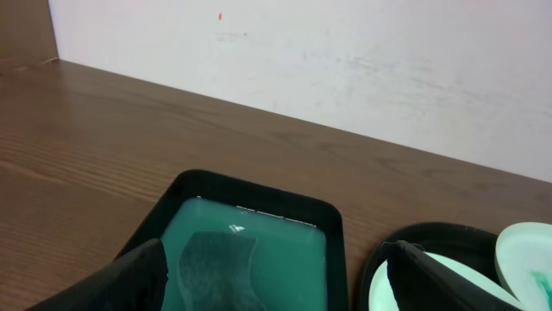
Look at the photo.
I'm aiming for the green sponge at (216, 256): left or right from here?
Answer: left
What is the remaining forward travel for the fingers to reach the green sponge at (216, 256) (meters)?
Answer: 0.116
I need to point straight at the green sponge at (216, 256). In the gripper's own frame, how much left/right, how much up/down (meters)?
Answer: 0.055 left and 0.120 down
